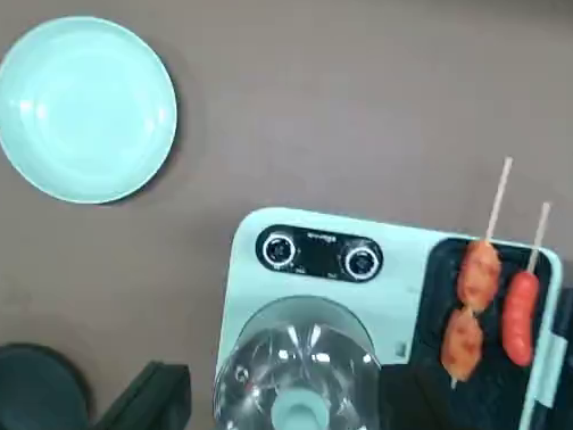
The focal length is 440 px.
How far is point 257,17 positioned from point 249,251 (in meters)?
0.26

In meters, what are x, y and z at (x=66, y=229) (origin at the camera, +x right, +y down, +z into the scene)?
(-0.253, 0.017, 0.523)

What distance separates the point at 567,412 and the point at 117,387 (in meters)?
0.50

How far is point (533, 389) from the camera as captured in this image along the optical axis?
1.503 feet

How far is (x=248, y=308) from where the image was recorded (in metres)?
0.47

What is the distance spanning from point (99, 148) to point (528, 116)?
0.49 metres

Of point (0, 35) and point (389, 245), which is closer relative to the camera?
point (389, 245)

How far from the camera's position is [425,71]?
0.49 metres

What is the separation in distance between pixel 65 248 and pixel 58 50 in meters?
0.22

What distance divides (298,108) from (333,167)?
7.7 centimetres

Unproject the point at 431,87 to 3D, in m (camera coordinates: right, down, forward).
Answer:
(0.164, -0.145, 0.492)

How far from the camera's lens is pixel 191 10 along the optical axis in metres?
0.50

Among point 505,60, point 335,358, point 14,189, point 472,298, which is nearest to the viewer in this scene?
point 335,358

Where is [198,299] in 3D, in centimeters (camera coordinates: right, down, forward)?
(-10.3, 10.0, 52.2)

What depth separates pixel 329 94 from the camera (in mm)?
499

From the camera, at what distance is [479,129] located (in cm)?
49.2

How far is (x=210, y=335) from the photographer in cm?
52.3

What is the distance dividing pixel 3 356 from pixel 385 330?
44.4 cm

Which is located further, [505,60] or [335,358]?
[505,60]

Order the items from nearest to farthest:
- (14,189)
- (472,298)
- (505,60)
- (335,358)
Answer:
1. (335,358)
2. (472,298)
3. (505,60)
4. (14,189)

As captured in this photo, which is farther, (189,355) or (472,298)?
(189,355)

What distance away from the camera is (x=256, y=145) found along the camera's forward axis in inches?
19.97

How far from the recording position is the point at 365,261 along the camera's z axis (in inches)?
17.67
